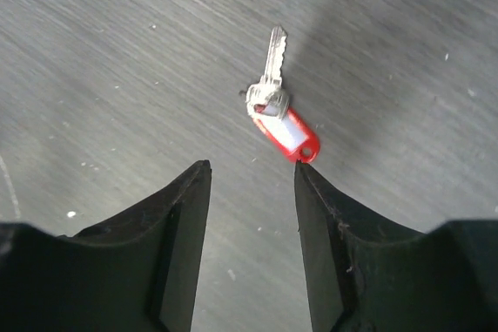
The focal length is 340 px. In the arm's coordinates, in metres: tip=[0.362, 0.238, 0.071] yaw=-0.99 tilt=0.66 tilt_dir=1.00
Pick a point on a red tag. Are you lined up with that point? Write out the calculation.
Red tag: at (289, 132)
Spot straight below the gripper: (282, 133)
Error right in the image ≈ 0.004 m
Error up in the image ≈ 0.001 m
Image right, in the arm's axes = (cos(yaw), sin(yaw)) = (cos(-0.99), sin(-0.99)) = (0.549, -0.836)
Image up, in the arm's axes = (-sin(yaw), cos(yaw)) = (0.836, 0.549)
Move = error right × image right + error up × image up = 0.004 × (0.549, -0.836) + 0.001 × (0.836, 0.549) = (0.003, -0.003) m
Target = tip + move = (0.362, 0.238) + (0.003, -0.003) = (0.365, 0.235) m
Length of the move = √(0.003² + (-0.003)²) = 0.004 m
Lined up (within 0.02 m)? 0.004 < 0.02, so yes
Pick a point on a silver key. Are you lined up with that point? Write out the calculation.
Silver key: at (267, 99)
Spot straight below the gripper: (282, 133)
Error right in the image ≈ -0.008 m
Error up in the image ≈ 0.020 m
Image right, in the arm's axes = (cos(yaw), sin(yaw)) = (cos(-0.99), sin(-0.99)) = (0.549, -0.836)
Image up, in the arm's axes = (-sin(yaw), cos(yaw)) = (0.836, 0.549)
Move = error right × image right + error up × image up = -0.008 × (0.549, -0.836) + 0.020 × (0.836, 0.549) = (0.012, 0.018) m
Target = tip + move = (0.362, 0.238) + (0.012, 0.018) = (0.374, 0.256) m
Length of the move = √(0.012² + 0.018²) = 0.022 m
Lined up (within 0.02 m)? 0.022 ≥ 0.02, so no
